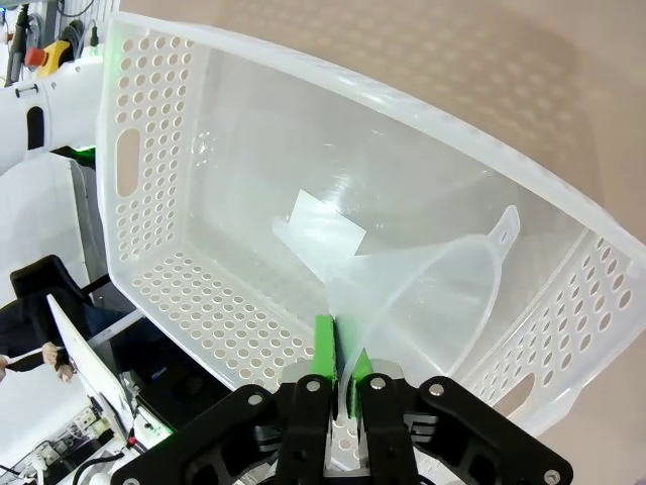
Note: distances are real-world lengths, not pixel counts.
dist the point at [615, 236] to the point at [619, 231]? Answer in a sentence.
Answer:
The distance separating the point at [615, 236] and the point at [619, 231] is roughly 0.2 cm.
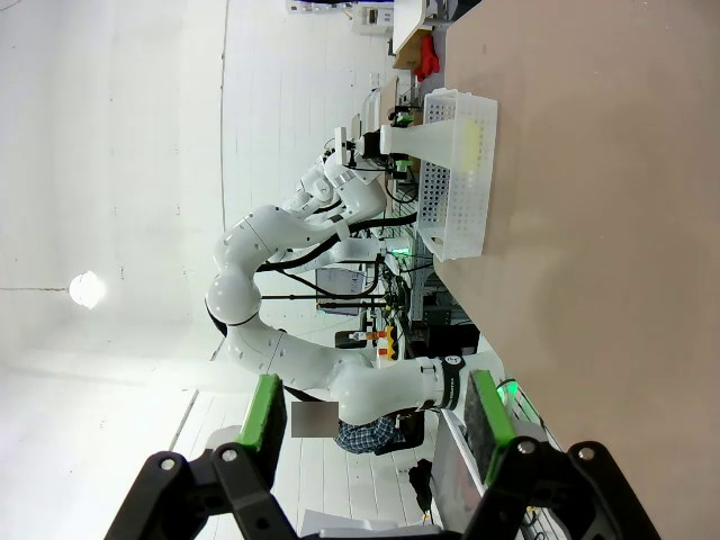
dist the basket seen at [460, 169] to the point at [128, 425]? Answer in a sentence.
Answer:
The distance separating the basket seen at [460, 169] and the point at [128, 425] is roughly 369.0 cm.
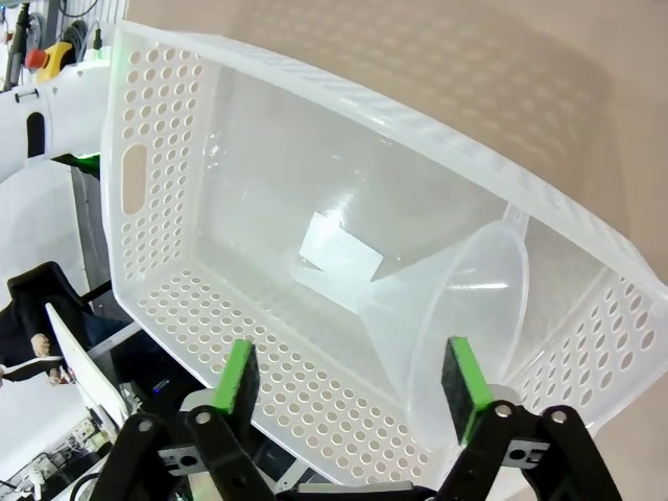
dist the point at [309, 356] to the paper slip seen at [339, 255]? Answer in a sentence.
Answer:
The distance separating the point at [309, 356] and the paper slip seen at [339, 255] is roughly 9.1 cm.
